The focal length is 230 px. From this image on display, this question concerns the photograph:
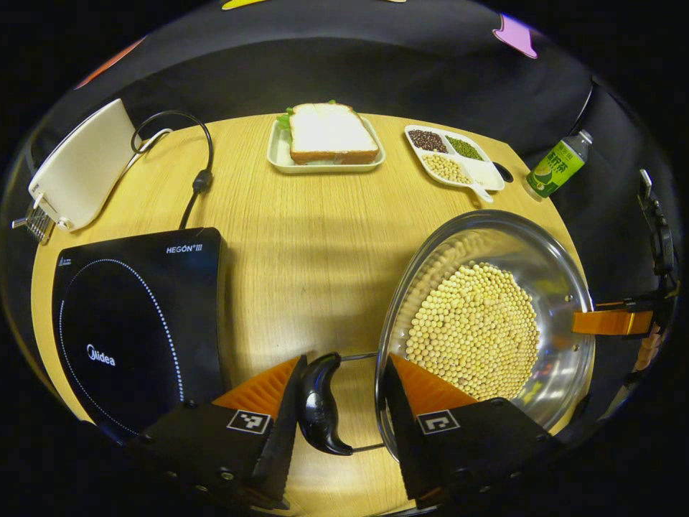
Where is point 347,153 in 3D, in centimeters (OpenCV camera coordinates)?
(0.2, -14.0, 24.3)

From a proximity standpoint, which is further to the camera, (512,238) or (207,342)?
(512,238)

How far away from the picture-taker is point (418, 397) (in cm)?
8.5

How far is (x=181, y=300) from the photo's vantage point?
0.14 metres

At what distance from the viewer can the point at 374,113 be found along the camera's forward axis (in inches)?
16.48

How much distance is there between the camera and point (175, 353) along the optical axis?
0.12 meters

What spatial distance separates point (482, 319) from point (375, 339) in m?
0.11

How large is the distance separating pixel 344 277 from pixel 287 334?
7.8 centimetres

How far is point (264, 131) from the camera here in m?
0.30

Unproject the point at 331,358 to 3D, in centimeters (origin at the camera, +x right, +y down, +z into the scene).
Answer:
(-0.8, 6.7, 12.3)

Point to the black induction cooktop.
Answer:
[130, 323]

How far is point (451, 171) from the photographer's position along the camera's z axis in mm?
287

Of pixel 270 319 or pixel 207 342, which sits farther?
pixel 270 319

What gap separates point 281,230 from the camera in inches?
8.77

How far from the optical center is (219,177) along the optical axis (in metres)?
0.24

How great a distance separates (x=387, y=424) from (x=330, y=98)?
21.90 inches

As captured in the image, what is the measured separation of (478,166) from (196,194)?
0.42 m

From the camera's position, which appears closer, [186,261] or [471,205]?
[186,261]
